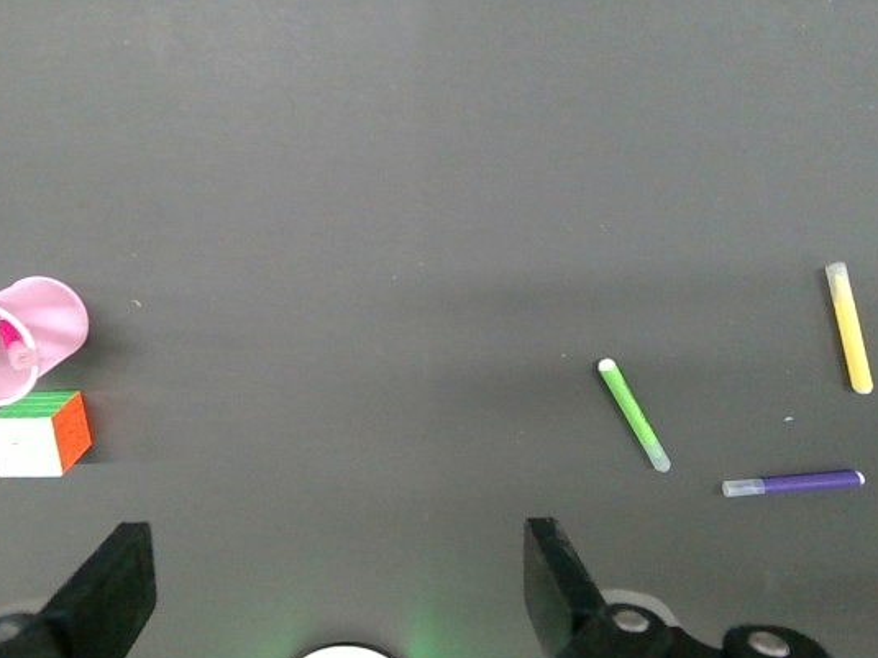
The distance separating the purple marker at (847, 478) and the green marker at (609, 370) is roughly 0.262 meters.
